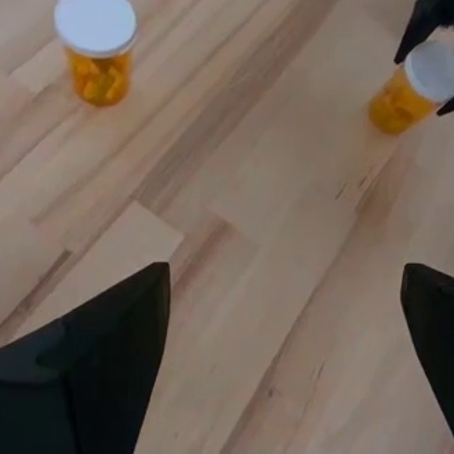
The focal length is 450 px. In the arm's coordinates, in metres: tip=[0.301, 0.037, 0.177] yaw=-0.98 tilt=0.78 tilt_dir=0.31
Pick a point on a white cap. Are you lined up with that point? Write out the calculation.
White cap: pixel (94, 17)
Going straight down, the gripper lands at: (189, 352)
Error right in the picture ≈ -0.076 m
Error up in the picture ≈ 0.177 m
Picture right, in the arm's axes = (cos(yaw), sin(yaw)) = (cos(-0.98), sin(-0.98)) = (0.557, -0.830)
Picture up, in the arm's axes = (-sin(yaw), cos(yaw)) = (0.830, 0.557)
Move = error right · picture right + error up · picture up = -0.076 · (0.557, -0.830) + 0.177 · (0.830, 0.557) = (0.105, 0.162) m
Goal = tip + move = (0.301, 0.037) + (0.105, 0.162) = (0.406, 0.199) m
Length of the move = √(0.105² + 0.162²) = 0.193 m
Lined up (within 0.02 m)? 0.193 ≥ 0.02, so no
